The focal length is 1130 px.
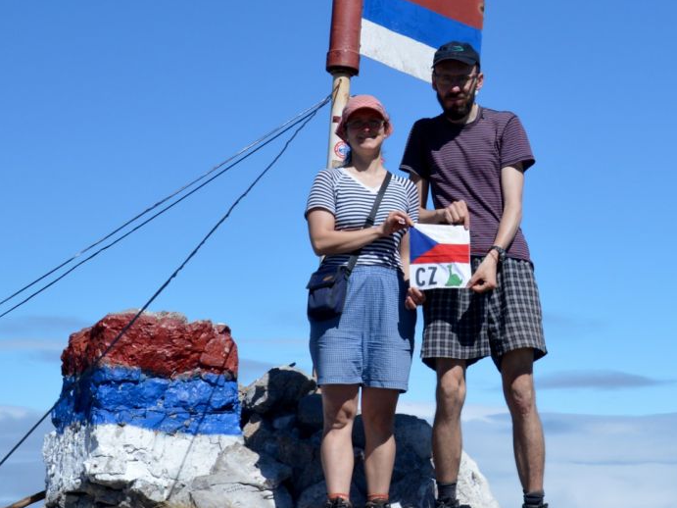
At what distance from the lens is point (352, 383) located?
21.5 feet

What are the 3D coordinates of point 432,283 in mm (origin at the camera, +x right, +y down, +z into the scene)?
(546, 173, 6546)

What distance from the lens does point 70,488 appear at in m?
8.01

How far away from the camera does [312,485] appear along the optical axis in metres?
7.68

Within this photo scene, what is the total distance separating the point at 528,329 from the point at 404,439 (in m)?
1.67

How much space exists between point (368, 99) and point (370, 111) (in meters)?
0.08

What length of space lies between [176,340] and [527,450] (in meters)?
2.64

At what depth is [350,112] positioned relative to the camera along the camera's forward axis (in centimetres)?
664

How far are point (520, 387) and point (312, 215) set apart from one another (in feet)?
5.32

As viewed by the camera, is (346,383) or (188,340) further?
(188,340)

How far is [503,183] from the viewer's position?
6.89 m

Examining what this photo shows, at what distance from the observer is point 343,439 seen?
667cm

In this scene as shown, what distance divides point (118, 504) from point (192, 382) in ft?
3.18

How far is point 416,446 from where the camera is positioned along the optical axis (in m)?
7.91

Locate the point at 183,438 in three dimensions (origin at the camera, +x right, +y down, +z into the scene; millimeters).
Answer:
(-1079, 1287, 7916)

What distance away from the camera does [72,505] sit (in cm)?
810

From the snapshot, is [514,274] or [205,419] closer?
[514,274]

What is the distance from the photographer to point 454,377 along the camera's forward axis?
6.68 m

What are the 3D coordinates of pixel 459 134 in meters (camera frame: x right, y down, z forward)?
(0.75, -0.74, 6.99)

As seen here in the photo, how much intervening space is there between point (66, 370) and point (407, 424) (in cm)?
261

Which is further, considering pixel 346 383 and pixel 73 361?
pixel 73 361
